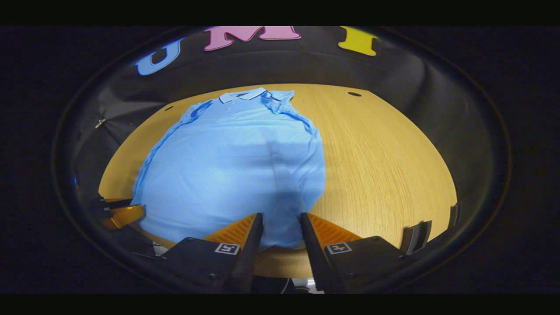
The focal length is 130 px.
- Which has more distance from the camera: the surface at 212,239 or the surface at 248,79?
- The surface at 248,79.
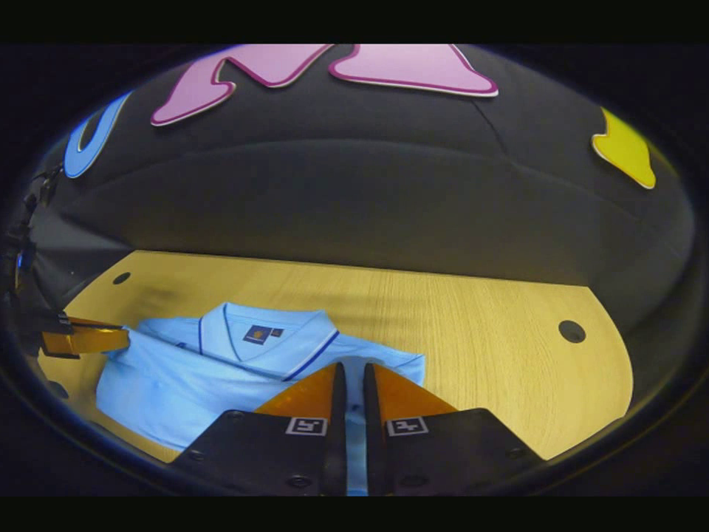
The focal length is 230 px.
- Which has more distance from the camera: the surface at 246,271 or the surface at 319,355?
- The surface at 246,271.
